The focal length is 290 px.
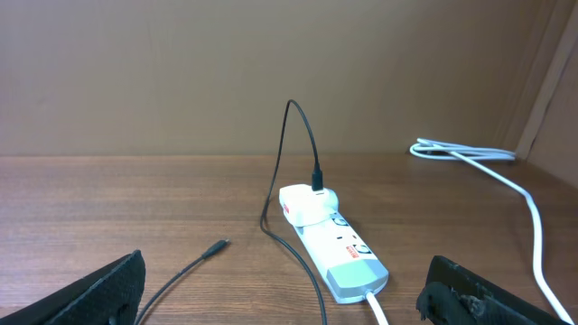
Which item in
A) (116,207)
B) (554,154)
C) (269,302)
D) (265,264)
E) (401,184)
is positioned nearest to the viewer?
(269,302)

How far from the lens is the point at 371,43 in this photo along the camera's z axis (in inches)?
21.87

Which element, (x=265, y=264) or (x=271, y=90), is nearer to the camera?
(x=265, y=264)

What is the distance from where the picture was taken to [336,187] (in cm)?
51.4

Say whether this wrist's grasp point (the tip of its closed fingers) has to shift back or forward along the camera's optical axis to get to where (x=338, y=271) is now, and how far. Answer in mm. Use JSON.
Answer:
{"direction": "forward", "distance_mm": 210}

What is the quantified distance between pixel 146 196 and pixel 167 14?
0.322 meters

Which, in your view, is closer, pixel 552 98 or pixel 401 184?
pixel 401 184

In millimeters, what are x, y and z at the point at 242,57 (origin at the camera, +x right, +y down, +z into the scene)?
(-83, -199, 556)

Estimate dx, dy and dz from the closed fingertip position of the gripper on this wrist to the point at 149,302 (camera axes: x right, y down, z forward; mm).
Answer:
(-139, 109, 202)

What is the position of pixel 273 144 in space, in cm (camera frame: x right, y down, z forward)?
(-2.8, -3.7, 63.7)

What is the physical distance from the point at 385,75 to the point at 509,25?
24.5 cm

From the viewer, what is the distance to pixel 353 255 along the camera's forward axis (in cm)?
32.5

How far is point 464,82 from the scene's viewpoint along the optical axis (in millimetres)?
595

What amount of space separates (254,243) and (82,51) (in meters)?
0.484

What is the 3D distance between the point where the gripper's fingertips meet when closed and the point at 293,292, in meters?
0.240

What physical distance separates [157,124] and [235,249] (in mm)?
363

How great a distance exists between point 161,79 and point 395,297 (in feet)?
1.760

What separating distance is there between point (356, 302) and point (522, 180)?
1.521 feet

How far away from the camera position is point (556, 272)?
34.1cm

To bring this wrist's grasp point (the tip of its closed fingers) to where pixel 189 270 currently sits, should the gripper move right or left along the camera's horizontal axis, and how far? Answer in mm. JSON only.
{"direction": "left", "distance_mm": 112}

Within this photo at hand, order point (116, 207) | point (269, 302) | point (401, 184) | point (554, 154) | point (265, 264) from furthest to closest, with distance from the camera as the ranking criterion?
1. point (554, 154)
2. point (401, 184)
3. point (116, 207)
4. point (265, 264)
5. point (269, 302)

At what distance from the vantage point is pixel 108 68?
553 mm

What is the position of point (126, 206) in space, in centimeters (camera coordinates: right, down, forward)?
(-24.8, 6.9, 45.4)

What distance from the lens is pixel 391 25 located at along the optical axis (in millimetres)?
543

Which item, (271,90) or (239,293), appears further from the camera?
(271,90)

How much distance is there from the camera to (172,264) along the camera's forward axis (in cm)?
34.5

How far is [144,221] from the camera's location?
419mm
